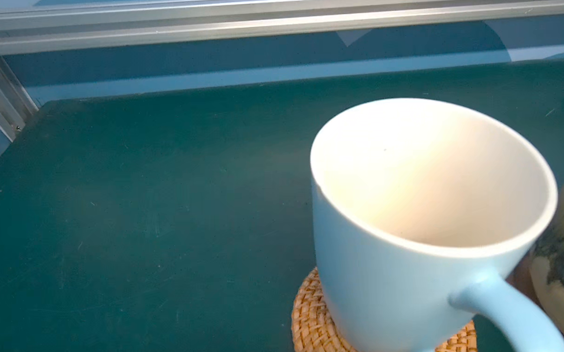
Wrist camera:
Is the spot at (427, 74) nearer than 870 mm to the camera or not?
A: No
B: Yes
B

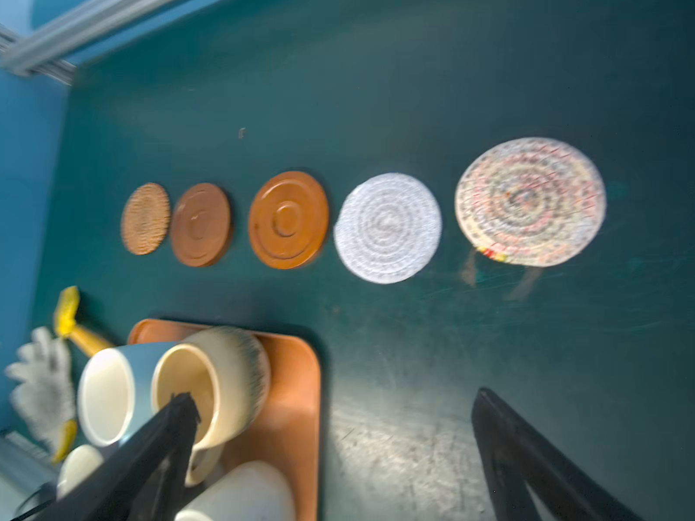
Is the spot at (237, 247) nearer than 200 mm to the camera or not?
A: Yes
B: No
B

